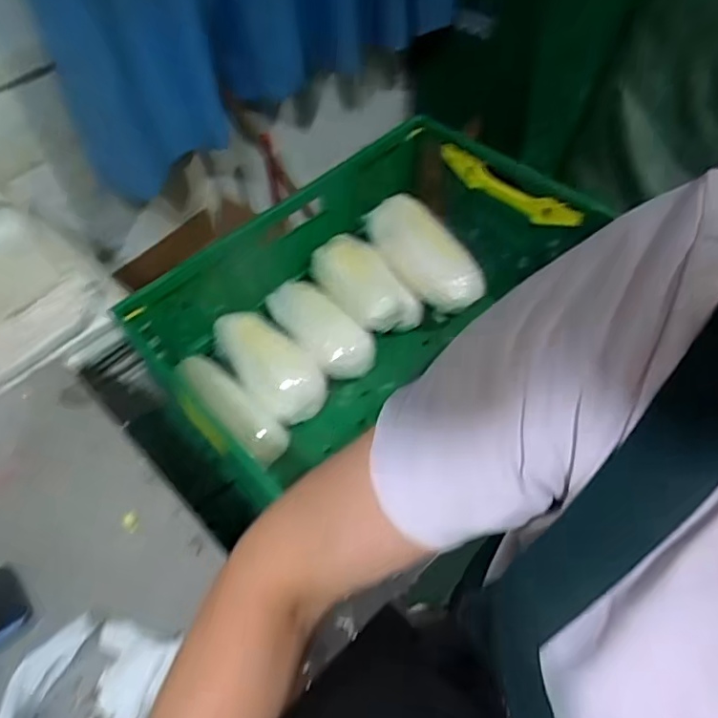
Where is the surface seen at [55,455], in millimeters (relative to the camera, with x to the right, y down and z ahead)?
(-357, 114, 674)

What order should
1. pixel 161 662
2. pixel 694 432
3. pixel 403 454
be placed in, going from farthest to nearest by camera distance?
1. pixel 161 662
2. pixel 403 454
3. pixel 694 432

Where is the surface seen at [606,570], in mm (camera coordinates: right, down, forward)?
(94, 81, 217)

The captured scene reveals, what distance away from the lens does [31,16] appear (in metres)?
0.827

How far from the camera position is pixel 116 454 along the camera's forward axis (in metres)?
0.671

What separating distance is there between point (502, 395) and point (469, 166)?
758 mm

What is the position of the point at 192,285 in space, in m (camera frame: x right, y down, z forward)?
(-0.228, -0.101, 0.782)

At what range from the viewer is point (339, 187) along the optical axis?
2.914 feet

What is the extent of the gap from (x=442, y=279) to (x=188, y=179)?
0.617 meters

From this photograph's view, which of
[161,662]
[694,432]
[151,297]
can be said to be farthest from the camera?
[151,297]

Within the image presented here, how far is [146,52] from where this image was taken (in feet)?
2.930

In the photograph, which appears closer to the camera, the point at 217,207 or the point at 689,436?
the point at 689,436

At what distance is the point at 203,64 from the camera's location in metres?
0.968

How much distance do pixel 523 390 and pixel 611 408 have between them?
0.034 metres

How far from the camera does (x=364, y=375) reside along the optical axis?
0.869 m

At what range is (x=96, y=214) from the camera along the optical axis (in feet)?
3.642

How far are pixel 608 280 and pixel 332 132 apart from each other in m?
1.376

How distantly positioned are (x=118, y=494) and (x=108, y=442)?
2.44 inches

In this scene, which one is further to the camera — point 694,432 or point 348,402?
point 348,402

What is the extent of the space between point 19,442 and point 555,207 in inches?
29.90

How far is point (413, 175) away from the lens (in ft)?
3.022

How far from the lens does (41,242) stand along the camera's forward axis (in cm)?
84.4

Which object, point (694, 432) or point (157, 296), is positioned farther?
point (157, 296)
